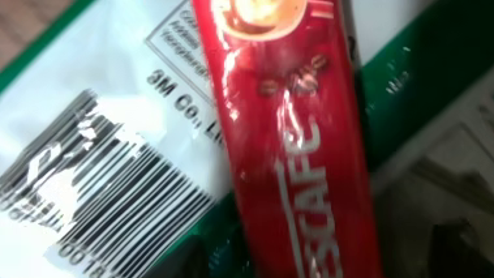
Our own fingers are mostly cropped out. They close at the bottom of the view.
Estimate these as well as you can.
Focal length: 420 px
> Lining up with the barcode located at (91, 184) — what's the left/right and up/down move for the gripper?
left 4.6 cm, then up 2.0 cm
